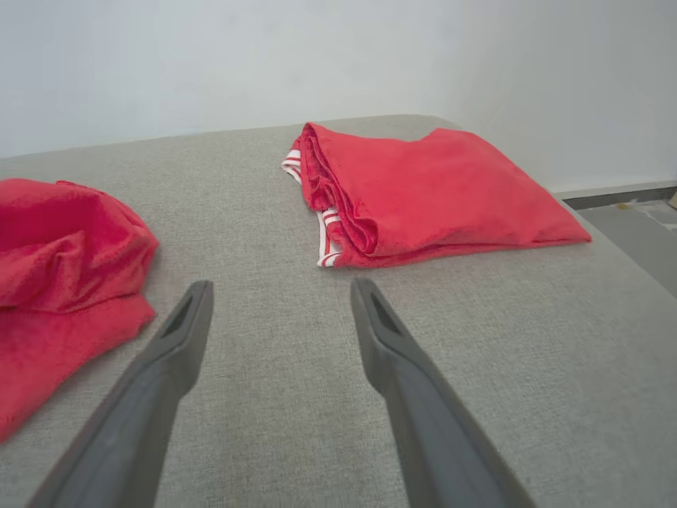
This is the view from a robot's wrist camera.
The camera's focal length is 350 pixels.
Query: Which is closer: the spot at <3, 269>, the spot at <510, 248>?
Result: the spot at <3, 269>
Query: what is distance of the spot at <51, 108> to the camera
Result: about 0.499 metres
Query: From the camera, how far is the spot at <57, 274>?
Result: about 0.157 metres
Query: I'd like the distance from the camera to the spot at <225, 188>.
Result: about 0.312 metres
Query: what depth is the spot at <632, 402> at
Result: about 0.197 metres
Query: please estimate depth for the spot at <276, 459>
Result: about 0.157 metres
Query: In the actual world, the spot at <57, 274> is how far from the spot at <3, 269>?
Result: about 0.022 metres
